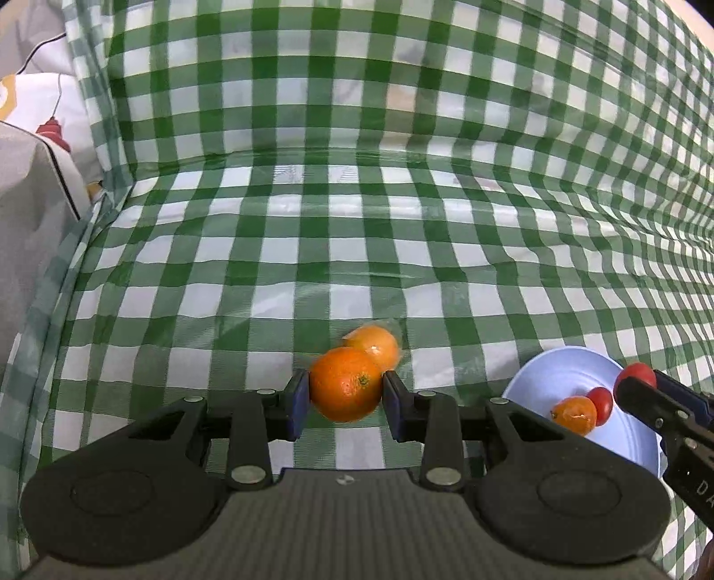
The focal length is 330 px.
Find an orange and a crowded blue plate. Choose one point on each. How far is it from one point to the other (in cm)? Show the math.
Orange: at (346, 379), depth ≈ 13.6 cm
Crowded blue plate: at (566, 371), depth ≈ 23.5 cm
Offset across the image ≈ 19.1 cm
Depth offset = 23.5 − 13.6 = 9.9 cm
Straight-line distance = √(offset across the image² + depth offset²) = √(19.1² + 9.9²) = 21.5 cm
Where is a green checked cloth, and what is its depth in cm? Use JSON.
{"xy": [491, 176], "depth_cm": 39.0}
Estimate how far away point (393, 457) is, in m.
0.206
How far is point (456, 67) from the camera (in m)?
0.297
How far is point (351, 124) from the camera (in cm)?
34.4
